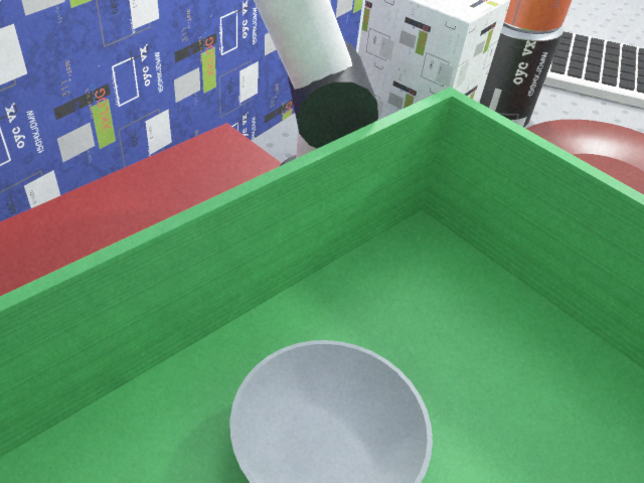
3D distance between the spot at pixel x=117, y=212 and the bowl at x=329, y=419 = 26.2 cm
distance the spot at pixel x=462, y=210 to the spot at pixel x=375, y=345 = 14.8 cm
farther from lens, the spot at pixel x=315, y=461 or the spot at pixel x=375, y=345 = The spot at pixel x=375, y=345
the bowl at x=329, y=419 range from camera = 40.5 cm
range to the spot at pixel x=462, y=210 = 52.9 cm
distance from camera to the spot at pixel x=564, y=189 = 44.7 cm
